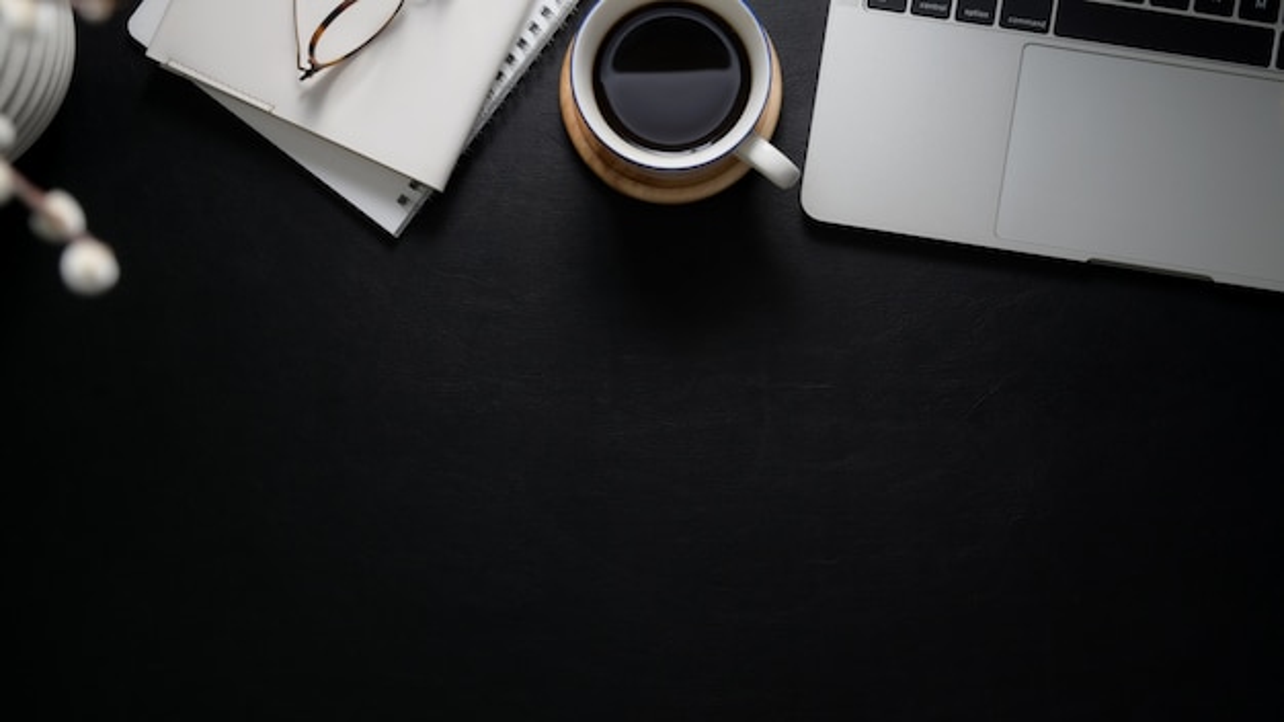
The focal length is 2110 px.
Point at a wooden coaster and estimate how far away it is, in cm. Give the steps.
Pixel: (651, 179)
Edge pixels: (575, 148), (770, 136)
Apparent span = √((770 − 575)² + (148 − 136)²) = 195 px
Physical span ≈ 9.3 cm
Distance = focal length × physical span / apparent span = 2110 × 9.3 / 195 = 100.6 cm
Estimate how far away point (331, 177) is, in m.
1.020
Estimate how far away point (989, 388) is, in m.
1.032
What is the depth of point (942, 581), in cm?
103.6
